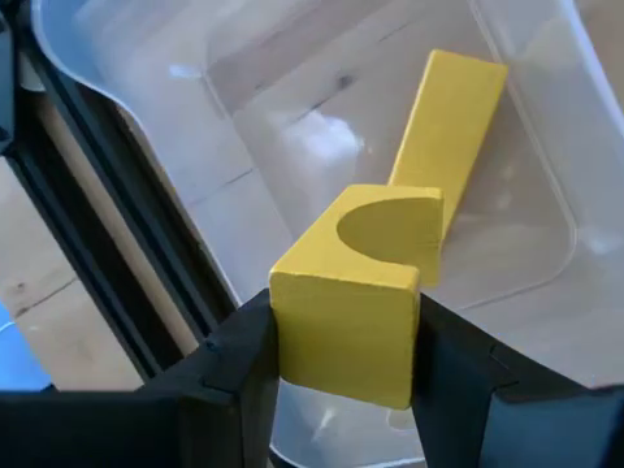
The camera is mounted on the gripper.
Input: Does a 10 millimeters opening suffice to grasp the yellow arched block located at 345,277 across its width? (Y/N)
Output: N.
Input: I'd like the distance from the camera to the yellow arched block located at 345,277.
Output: Roughly 0.083 meters.
